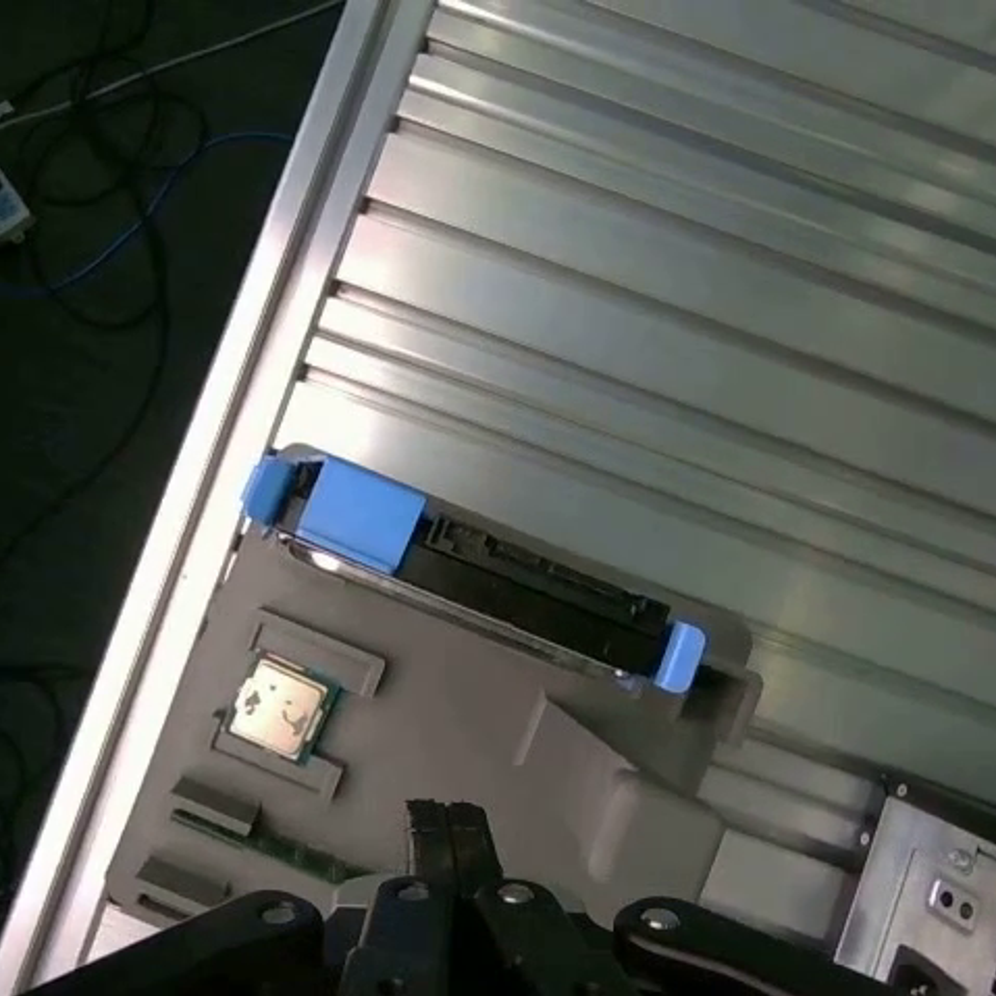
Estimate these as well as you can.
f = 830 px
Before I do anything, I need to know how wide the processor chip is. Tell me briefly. Around 0.035 m across.
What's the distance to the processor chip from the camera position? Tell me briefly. Maybe 0.332 m.
